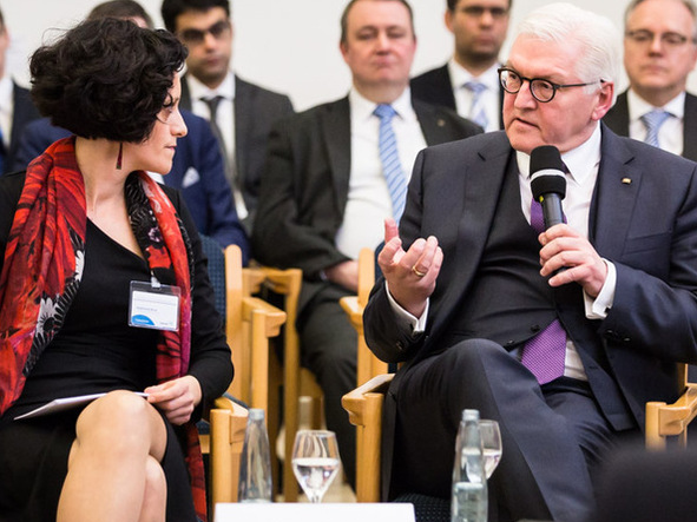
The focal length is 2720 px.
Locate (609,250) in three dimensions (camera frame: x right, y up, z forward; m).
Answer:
(0.60, 0.02, 6.23)

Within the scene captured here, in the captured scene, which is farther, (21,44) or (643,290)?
(21,44)

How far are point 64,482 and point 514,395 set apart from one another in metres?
0.93

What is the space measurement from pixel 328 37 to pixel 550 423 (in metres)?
6.77

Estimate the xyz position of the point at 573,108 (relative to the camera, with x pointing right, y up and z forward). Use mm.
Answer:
(529, 358, 6384)

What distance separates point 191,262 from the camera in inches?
250

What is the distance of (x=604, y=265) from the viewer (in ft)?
19.4

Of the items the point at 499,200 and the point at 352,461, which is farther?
the point at 352,461

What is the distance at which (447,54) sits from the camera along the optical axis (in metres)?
12.1

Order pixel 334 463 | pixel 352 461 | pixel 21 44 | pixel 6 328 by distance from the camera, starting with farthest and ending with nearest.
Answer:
1. pixel 21 44
2. pixel 352 461
3. pixel 6 328
4. pixel 334 463

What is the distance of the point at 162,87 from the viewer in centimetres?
610

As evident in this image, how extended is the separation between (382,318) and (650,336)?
613 mm

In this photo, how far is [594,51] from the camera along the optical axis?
6.43 metres

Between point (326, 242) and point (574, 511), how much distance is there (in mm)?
3677

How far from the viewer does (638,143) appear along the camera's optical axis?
665 centimetres

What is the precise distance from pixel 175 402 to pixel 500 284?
908mm

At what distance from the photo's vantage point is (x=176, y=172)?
351 inches

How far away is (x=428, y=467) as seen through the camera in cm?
585

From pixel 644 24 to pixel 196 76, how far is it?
6.00 ft

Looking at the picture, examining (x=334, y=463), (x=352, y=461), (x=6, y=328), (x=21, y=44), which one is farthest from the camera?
(x=21, y=44)

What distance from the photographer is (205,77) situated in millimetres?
10405

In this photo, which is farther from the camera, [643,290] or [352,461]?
[352,461]

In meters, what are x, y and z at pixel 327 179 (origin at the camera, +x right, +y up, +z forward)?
(-0.07, 0.28, 9.28)
